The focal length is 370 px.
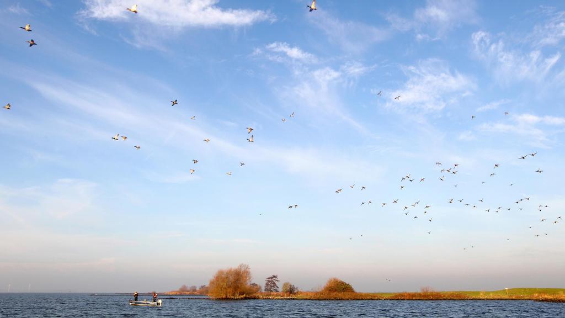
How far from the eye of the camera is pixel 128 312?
245 ft

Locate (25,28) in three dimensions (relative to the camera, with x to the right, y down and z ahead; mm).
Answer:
(-18980, -9643, 27547)

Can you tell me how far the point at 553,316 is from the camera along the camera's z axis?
2235 inches

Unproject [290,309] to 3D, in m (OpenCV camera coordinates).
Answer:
(1.72, 32.36, 79.94)

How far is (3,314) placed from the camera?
244ft

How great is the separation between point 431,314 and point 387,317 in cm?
883

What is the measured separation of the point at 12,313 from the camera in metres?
77.1

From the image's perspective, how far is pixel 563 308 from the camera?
7069cm

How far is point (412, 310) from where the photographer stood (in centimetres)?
7444

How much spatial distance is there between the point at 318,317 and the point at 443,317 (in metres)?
19.9

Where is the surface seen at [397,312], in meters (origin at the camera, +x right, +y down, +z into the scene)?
(21.91, 29.16, 71.00)

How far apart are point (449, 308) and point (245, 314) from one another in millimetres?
43501

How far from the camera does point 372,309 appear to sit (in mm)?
76438

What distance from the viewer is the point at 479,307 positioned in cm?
7956

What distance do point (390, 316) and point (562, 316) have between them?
81.0 feet

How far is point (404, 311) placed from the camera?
237 feet

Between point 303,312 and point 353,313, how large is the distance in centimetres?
1038
